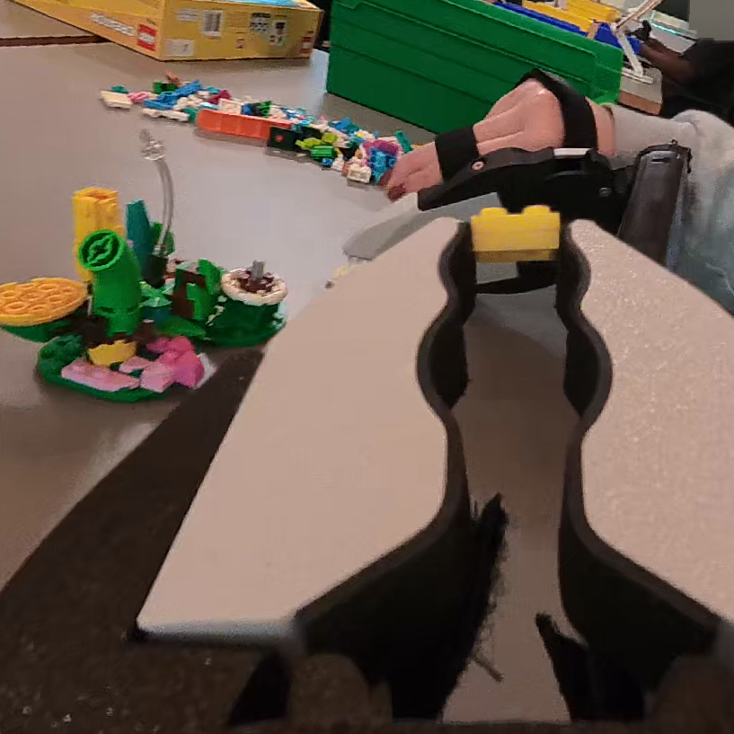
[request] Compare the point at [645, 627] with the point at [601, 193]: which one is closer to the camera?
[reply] point at [645, 627]
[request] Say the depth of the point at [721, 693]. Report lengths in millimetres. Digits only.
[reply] 57
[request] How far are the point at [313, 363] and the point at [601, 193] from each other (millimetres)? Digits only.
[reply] 278
